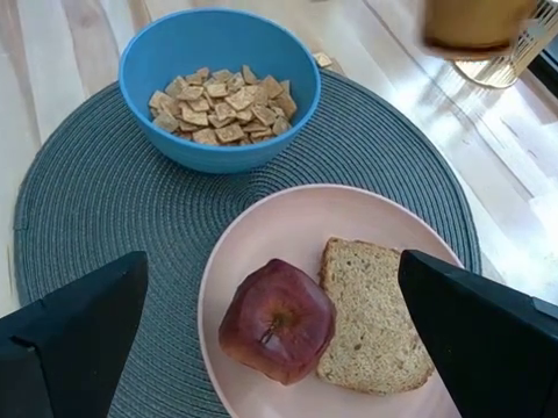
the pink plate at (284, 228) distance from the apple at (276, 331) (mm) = 113
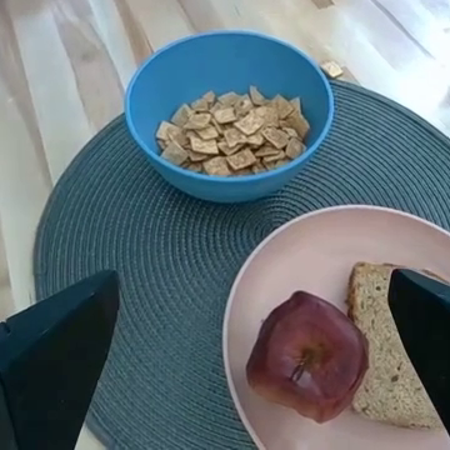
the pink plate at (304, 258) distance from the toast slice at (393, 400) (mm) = 107
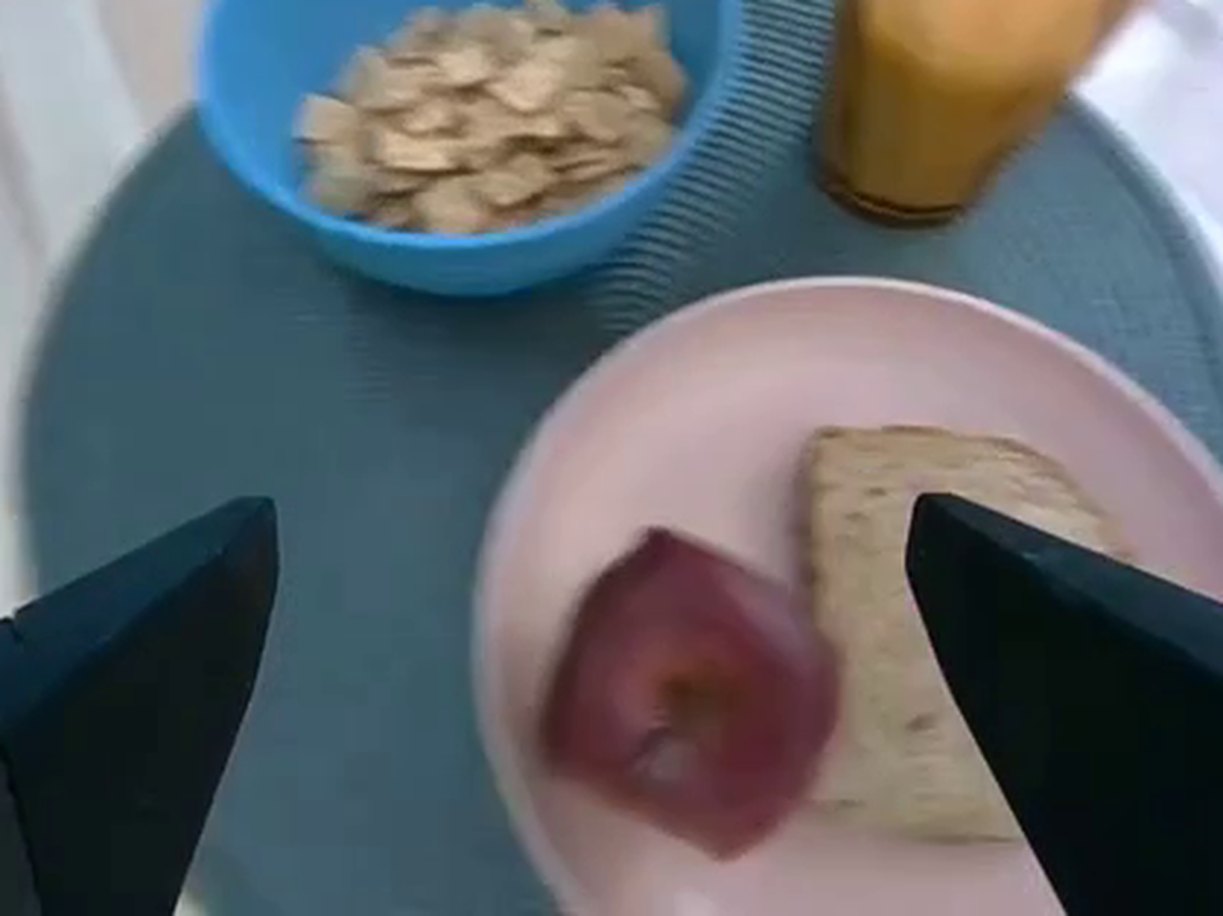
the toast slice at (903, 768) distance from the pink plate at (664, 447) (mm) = 101
